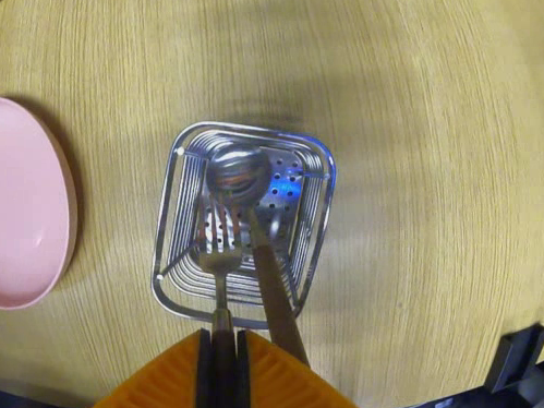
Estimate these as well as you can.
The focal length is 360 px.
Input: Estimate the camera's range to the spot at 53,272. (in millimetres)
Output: The spot at 53,272 sits about 256 millimetres away.
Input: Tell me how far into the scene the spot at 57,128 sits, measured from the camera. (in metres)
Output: 0.259 metres, roughly.
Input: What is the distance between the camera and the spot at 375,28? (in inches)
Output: I'd say 9.6 inches.
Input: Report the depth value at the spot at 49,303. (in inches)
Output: About 10.8 inches.
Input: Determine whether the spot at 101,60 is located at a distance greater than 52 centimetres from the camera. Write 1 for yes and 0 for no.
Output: 0
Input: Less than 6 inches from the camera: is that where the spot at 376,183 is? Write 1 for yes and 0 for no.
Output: 0
